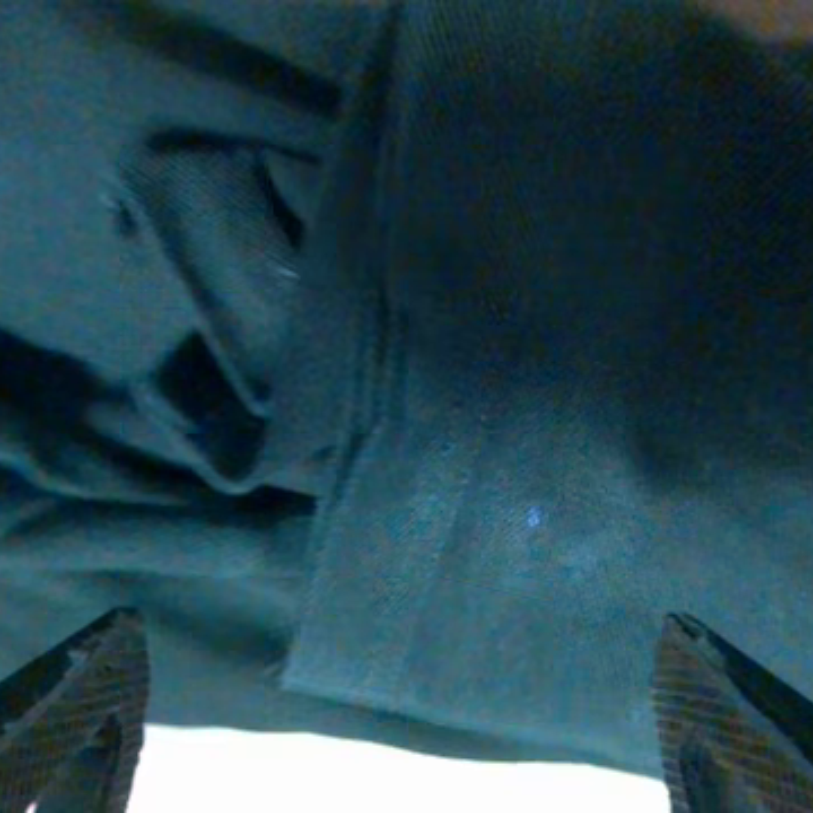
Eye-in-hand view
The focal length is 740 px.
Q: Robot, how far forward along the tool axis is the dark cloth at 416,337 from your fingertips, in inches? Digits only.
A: 2
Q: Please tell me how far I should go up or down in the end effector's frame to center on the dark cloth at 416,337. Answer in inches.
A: up 1
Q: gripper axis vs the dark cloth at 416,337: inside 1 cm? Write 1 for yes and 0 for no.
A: 0
